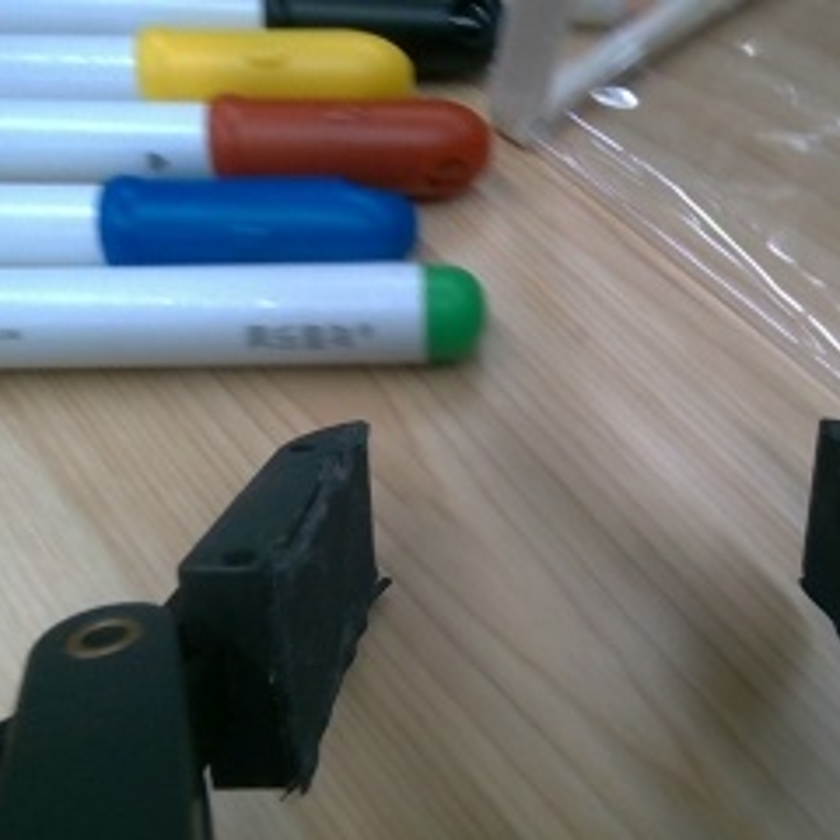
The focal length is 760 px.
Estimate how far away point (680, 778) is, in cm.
9.7
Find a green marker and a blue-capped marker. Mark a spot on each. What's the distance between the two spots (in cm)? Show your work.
Green marker: pixel (138, 316), depth ≈ 11.2 cm
Blue-capped marker: pixel (250, 222), depth ≈ 11.9 cm
Difference across the image ≈ 2.1 cm
Depth difference = 11.9 - 11.2 = 0.7 cm
Distance = √(difference across the image² + depth difference²) = √(2.1² + 0.7²) = 2.2 cm
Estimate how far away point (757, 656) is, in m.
0.10
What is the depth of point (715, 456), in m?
0.12
